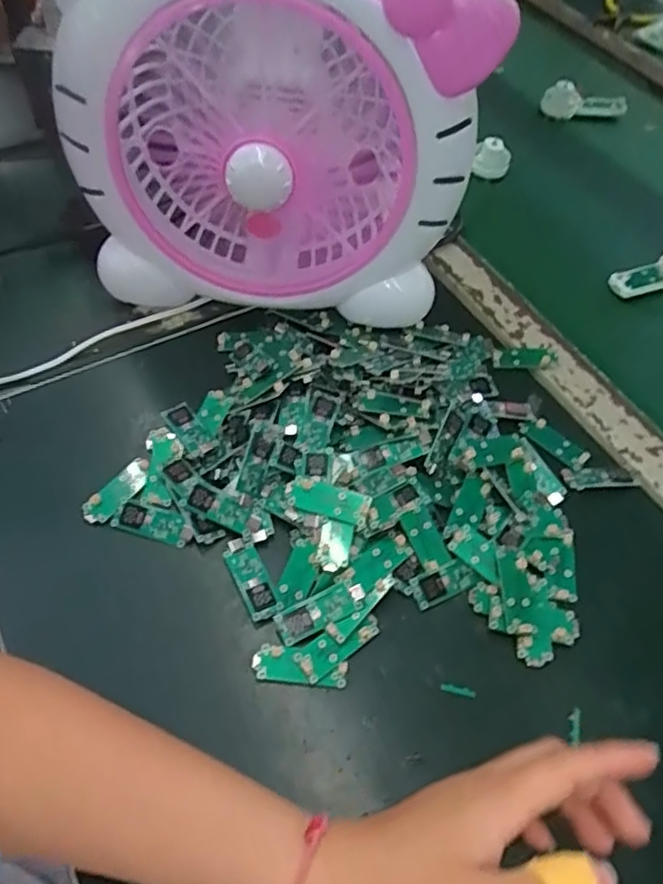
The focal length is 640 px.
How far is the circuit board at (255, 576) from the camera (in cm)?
37.6
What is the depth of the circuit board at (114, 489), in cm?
40.7
